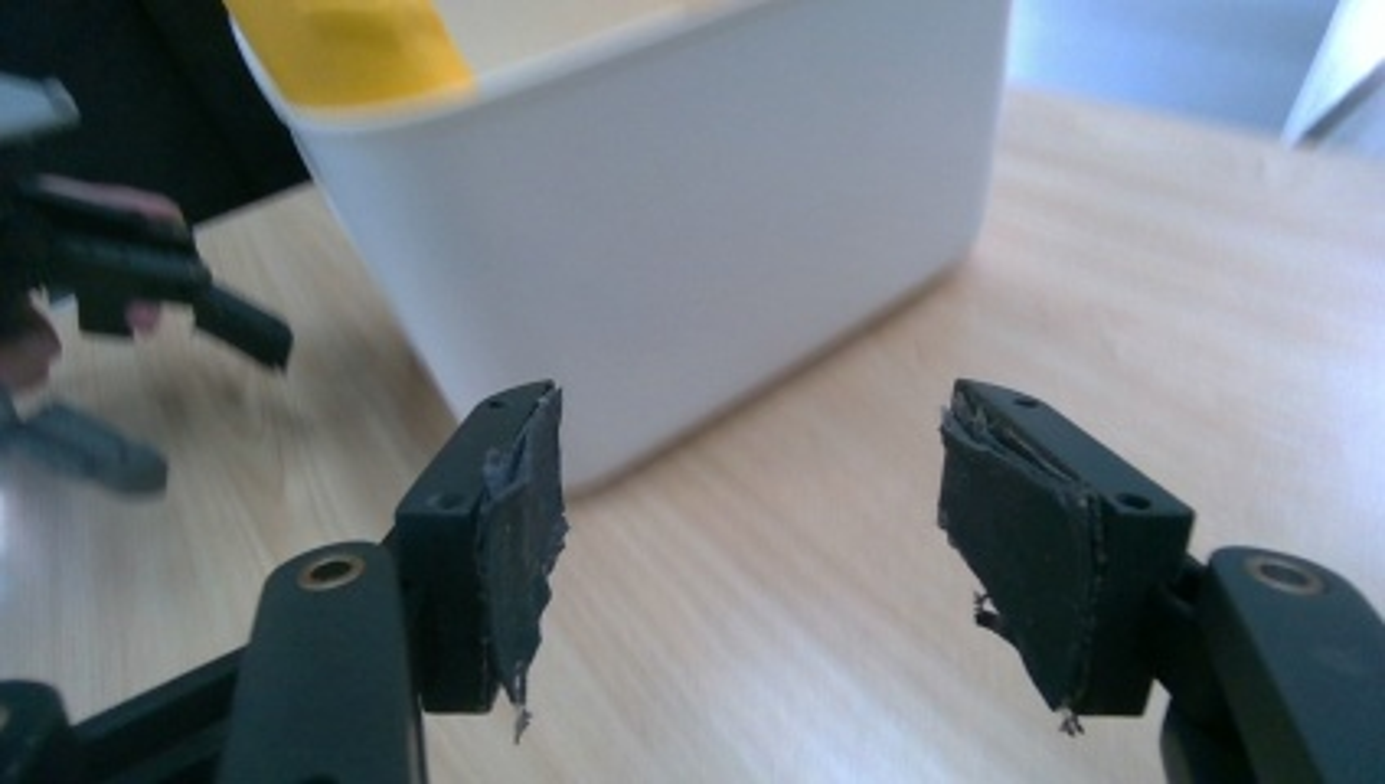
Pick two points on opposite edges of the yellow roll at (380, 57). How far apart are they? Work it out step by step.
Real size ~ 4.5 cm
Opposite edges: (259, 57), (462, 57)
Size in pixels = 462 - 259 = 203 px
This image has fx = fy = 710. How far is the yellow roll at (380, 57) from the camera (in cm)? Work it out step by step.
Distance from the camera = focal length * real size / size in pixels = 710 * 4.5 / 203 = 15.7 cm
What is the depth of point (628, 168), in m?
0.197
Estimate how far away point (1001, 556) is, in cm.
8.8
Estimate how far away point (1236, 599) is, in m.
0.061
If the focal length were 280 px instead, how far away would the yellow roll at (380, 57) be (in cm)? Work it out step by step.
Distance from the camera = focal length * real size / size in pixels = 280 * 4.5 / 203 = 6.2 cm
